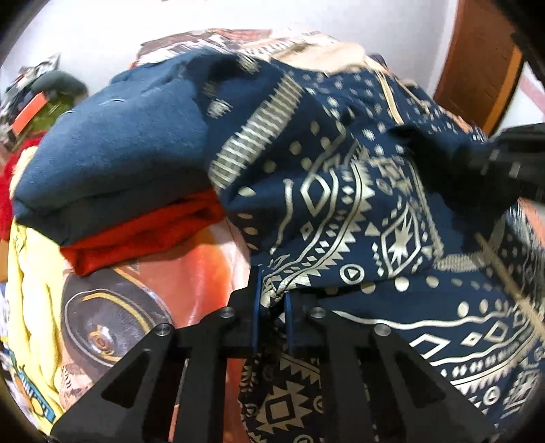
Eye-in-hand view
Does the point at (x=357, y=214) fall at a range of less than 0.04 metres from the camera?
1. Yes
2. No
2

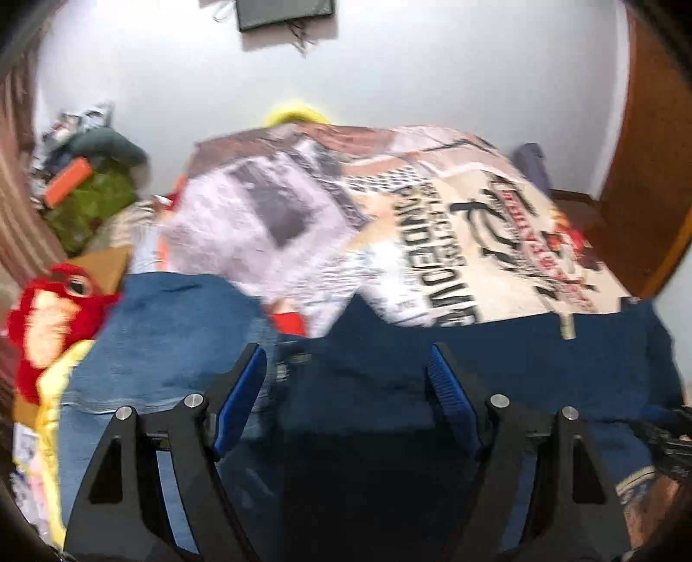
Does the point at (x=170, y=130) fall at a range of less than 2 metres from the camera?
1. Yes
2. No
1

